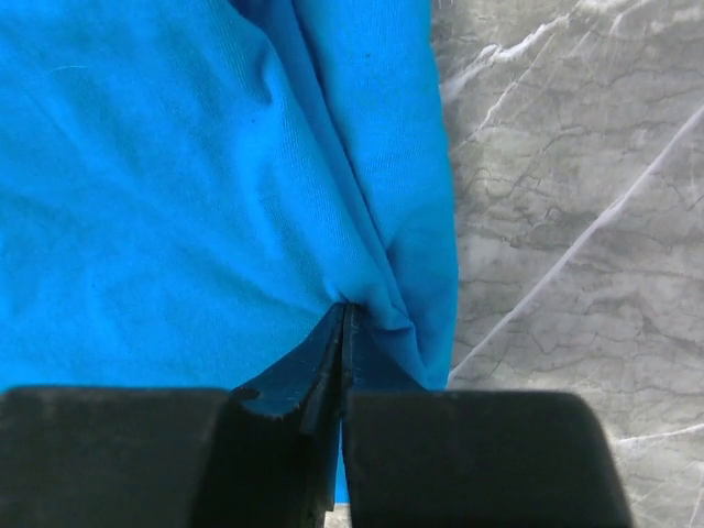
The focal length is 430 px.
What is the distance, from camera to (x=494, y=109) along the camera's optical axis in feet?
0.392

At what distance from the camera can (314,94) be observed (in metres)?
0.118

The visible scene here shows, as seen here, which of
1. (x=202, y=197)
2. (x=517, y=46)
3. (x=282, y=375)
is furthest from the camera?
(x=202, y=197)

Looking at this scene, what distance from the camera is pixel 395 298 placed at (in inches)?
5.29

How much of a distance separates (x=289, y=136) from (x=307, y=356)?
0.199 feet

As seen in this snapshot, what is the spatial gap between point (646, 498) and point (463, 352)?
0.101 m

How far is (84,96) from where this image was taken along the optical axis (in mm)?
128

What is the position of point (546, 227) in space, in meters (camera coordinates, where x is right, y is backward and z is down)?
(0.056, -0.131, -0.011)

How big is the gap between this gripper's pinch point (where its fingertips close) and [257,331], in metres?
0.031

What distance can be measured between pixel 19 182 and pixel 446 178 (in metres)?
0.137

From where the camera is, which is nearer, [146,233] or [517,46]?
[517,46]

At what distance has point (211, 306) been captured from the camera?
149 millimetres

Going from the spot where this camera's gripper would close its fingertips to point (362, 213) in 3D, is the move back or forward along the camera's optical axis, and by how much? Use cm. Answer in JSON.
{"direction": "back", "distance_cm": 2.3}

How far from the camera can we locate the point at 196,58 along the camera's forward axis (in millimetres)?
117

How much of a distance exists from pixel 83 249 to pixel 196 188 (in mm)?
51

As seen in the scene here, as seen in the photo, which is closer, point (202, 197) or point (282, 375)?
point (282, 375)

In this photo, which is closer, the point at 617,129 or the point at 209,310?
the point at 617,129

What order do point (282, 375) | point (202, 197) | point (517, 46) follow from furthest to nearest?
point (202, 197) > point (517, 46) > point (282, 375)

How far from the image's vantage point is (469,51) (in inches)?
4.50

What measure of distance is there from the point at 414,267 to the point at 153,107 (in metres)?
0.091

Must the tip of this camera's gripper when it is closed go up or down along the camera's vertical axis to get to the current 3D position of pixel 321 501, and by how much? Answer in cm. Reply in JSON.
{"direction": "down", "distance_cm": 2.5}

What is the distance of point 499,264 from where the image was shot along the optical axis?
5.47 inches

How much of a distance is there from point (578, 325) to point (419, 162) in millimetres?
78

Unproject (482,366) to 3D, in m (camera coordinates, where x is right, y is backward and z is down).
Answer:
(0.044, -0.157, 0.038)

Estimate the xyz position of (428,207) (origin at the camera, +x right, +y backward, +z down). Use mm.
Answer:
(19, -124, -16)

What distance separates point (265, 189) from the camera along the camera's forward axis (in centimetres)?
12.8

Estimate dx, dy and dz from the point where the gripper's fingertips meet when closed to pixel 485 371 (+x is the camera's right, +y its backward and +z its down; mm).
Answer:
(51, -8, 22)
